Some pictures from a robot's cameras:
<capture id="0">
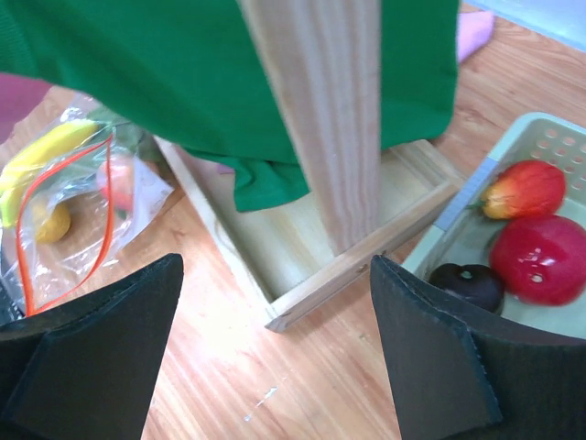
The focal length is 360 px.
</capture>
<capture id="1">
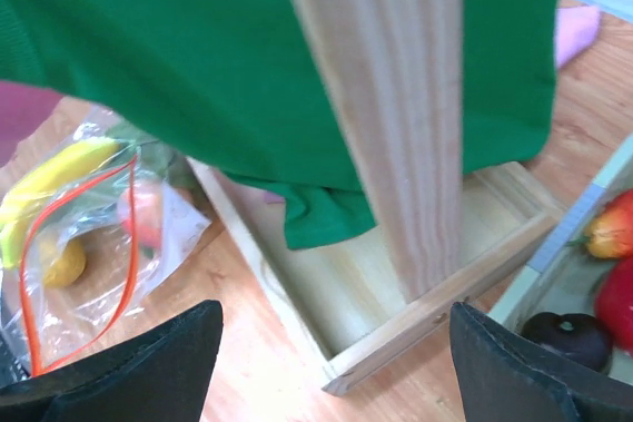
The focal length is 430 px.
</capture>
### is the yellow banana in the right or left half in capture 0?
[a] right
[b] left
b

